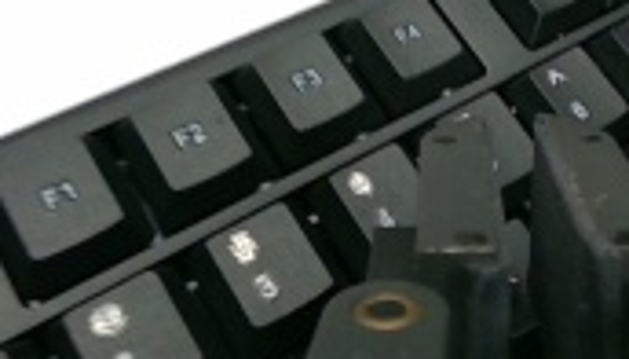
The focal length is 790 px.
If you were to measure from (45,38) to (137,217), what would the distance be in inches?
1.97

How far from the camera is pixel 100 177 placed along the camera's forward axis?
0.109 meters

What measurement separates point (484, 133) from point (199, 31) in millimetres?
72

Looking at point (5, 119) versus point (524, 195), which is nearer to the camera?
point (524, 195)

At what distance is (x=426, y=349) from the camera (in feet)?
0.203

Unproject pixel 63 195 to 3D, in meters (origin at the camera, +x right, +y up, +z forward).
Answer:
(-0.031, -0.002, 0.108)

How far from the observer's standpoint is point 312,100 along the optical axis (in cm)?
11.5

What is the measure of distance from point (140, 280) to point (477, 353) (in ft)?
0.155

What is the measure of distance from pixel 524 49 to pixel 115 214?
68 mm

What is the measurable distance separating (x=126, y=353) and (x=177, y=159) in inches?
1.01

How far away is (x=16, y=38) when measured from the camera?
5.64 inches

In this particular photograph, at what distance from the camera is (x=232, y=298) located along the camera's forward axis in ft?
0.340

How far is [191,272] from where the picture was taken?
10.9cm

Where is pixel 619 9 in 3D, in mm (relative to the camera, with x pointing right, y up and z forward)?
(54, 30, 133)

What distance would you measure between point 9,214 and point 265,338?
3.6 cm

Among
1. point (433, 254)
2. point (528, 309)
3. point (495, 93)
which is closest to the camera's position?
point (433, 254)

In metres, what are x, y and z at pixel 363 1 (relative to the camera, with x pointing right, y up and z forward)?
(0.008, 0.029, 0.127)

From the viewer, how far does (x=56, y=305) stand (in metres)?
0.106

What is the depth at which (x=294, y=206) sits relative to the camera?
11.1 centimetres

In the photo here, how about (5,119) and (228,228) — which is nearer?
(228,228)

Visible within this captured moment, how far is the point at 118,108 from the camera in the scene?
0.115 m

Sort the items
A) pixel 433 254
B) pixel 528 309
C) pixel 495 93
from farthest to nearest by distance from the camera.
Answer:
pixel 495 93 → pixel 528 309 → pixel 433 254
